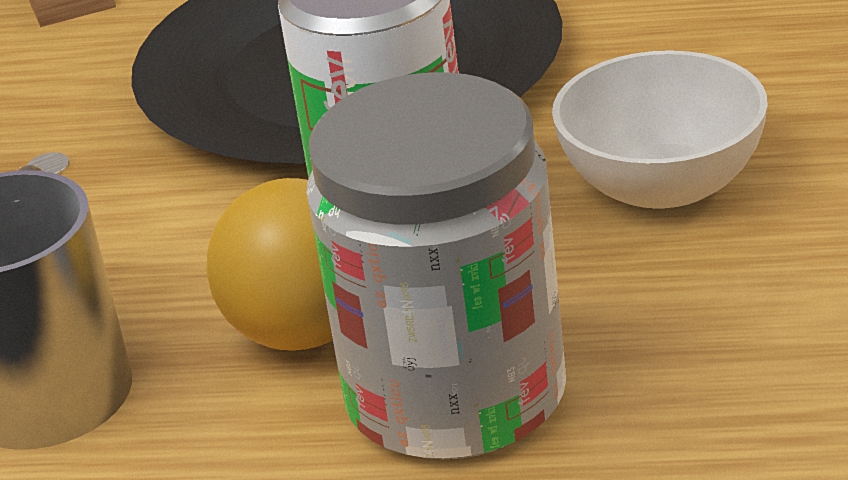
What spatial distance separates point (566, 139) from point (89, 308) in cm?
20.9

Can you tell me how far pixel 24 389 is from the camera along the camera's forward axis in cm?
71.8

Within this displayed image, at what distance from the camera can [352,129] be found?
2.190ft

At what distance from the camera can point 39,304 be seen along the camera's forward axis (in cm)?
70.0

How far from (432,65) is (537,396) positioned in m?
0.138

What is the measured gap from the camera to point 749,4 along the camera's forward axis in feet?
3.116

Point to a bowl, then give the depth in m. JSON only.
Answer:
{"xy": [660, 125], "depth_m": 0.851}

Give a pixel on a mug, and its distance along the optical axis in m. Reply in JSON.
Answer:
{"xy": [54, 315], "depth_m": 0.706}

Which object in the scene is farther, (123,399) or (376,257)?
(123,399)

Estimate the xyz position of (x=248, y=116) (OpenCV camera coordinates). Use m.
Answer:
(-0.082, -0.057, 0.906)

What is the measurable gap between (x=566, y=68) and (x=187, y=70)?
18.2cm

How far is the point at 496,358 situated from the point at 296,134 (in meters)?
0.240

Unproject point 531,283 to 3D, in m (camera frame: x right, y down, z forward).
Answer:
(0.037, 0.015, 0.670)

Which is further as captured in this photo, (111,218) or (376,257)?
(111,218)

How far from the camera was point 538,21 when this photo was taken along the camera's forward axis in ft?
3.060

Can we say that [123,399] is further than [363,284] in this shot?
Yes

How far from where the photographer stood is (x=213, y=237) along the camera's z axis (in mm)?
743

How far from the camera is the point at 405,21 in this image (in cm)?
72.8

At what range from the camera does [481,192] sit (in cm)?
63.9
